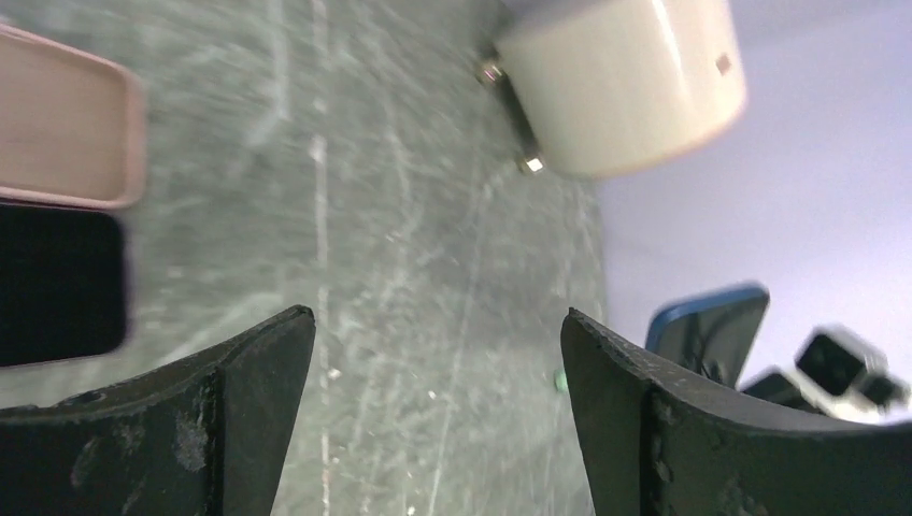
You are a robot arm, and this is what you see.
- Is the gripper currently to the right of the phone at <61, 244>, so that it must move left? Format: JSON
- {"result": true}
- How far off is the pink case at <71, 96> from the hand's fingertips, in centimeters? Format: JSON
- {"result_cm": 21.8}
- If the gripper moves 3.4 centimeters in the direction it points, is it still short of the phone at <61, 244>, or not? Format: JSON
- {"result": true}
